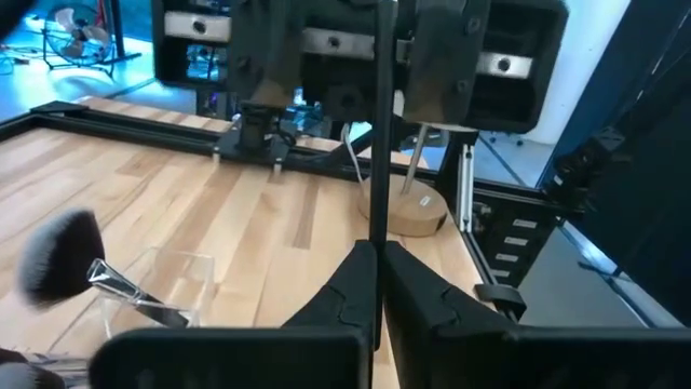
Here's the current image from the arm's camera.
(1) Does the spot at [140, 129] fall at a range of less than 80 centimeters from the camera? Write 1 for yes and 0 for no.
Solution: 1
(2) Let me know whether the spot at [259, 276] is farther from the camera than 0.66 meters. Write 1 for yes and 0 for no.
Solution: 0
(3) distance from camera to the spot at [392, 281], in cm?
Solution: about 8.6 centimeters
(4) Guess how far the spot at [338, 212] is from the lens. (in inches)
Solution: about 21.9 inches
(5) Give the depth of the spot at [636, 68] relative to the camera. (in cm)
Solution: about 220.3 centimeters
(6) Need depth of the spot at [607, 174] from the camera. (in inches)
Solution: about 25.2 inches
